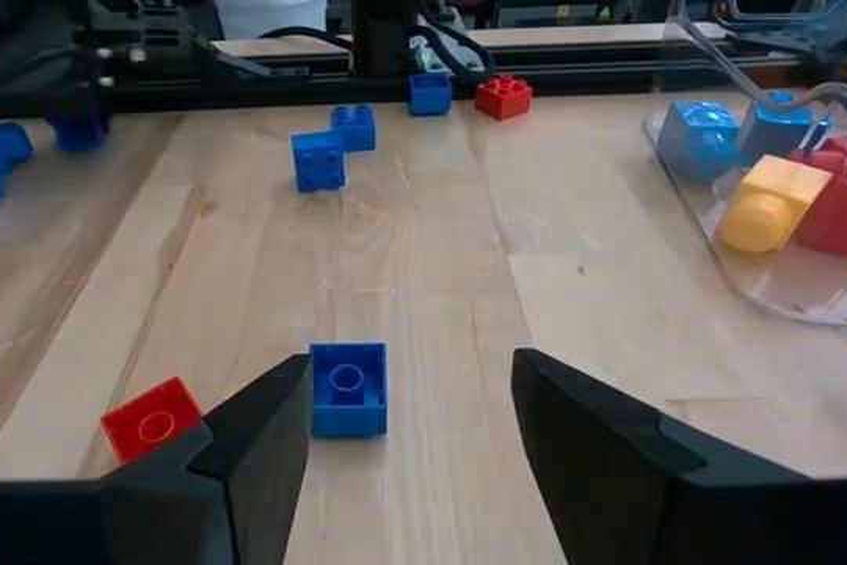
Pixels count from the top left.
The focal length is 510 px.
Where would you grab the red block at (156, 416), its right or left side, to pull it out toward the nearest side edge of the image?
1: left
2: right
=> 1
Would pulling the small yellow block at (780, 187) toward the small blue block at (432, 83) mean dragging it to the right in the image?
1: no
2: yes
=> 1
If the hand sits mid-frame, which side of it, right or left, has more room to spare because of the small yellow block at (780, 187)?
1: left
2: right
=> 1
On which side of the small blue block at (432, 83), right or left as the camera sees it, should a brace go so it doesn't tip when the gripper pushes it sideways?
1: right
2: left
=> 1
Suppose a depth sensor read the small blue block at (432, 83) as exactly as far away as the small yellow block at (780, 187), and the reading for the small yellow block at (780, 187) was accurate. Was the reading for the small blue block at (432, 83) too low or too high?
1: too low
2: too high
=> 1
